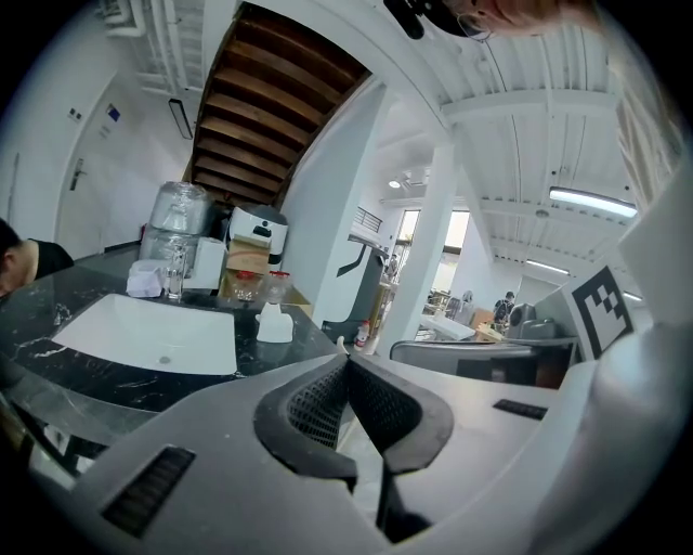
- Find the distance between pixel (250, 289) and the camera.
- 1.11 m.
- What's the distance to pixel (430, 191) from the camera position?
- 1.47 m.
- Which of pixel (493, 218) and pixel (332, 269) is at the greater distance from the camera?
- Pixel (493, 218).
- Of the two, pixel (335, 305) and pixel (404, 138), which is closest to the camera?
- Pixel (335, 305).
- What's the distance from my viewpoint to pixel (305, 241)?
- 1.39 m.
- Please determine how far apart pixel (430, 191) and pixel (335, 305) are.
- 1.49 m.
